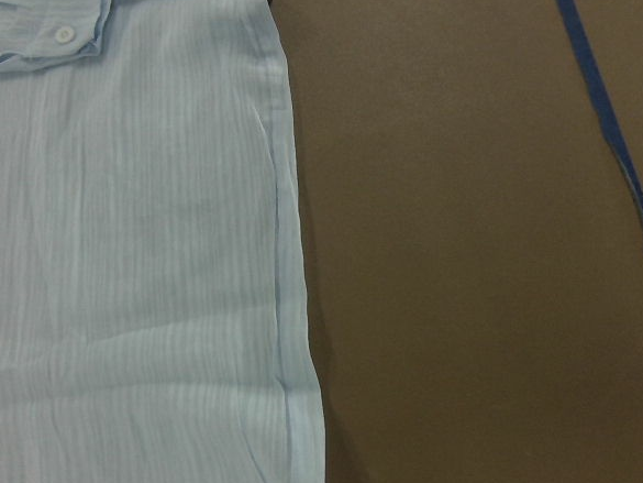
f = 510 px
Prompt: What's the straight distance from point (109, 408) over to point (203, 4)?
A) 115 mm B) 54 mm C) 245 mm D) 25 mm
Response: C) 245 mm

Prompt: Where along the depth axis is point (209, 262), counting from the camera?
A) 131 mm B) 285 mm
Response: B) 285 mm

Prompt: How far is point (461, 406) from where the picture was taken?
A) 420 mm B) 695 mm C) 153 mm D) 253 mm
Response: D) 253 mm

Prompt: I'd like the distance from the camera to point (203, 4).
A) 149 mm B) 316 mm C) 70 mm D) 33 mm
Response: B) 316 mm

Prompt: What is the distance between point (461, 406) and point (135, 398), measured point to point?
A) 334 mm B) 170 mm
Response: B) 170 mm

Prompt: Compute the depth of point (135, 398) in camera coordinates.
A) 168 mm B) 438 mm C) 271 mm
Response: C) 271 mm

